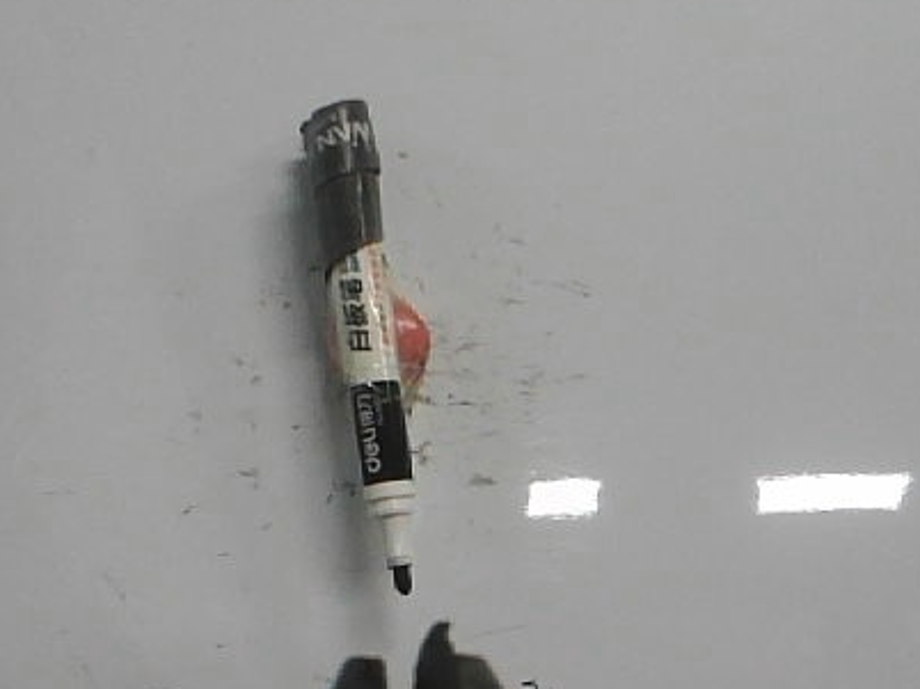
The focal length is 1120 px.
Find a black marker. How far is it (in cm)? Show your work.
Pixel: (339, 145)
Edge pixels: (334, 105), (409, 589)
Span in pixels = √((409 - 334)² + (589 - 105)²) = 490 px
Physical span ≈ 13.7 cm
Depth = focal length · physical span / span in pixels = 1120 · 13.7 / 490 = 31.3 cm
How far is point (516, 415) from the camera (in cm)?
33.7
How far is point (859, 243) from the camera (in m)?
0.343
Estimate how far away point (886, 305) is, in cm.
34.1
